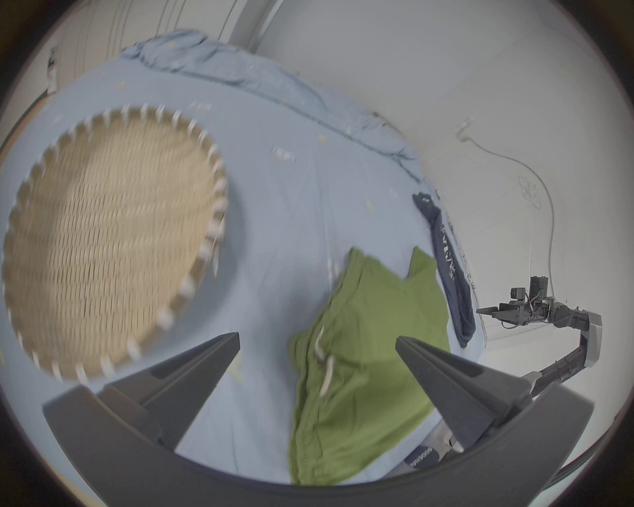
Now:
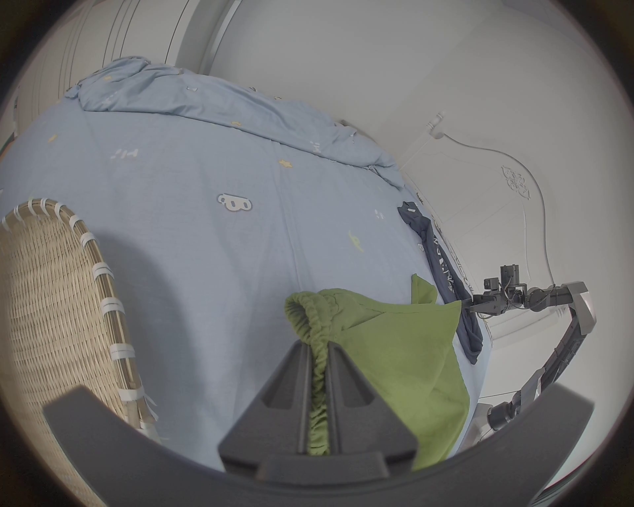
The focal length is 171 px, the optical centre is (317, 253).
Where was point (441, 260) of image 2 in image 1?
[446, 248]
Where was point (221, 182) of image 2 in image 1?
[274, 140]
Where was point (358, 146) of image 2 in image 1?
[385, 135]
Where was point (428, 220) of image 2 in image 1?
[438, 210]
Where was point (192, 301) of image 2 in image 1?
[251, 203]
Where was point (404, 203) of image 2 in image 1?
[420, 193]
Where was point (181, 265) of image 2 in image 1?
[246, 181]
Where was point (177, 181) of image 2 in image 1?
[243, 132]
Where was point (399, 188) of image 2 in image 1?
[418, 180]
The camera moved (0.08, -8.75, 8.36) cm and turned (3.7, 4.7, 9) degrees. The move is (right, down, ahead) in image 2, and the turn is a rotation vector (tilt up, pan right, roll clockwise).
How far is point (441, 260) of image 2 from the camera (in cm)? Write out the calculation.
In image 1: (446, 248)
Lens distortion: too large to triangulate
Depth by eye ~ 57.8 cm
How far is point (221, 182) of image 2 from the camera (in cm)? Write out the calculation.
In image 1: (274, 140)
Lens distortion: too large to triangulate
Depth by eye ~ 23.8 cm
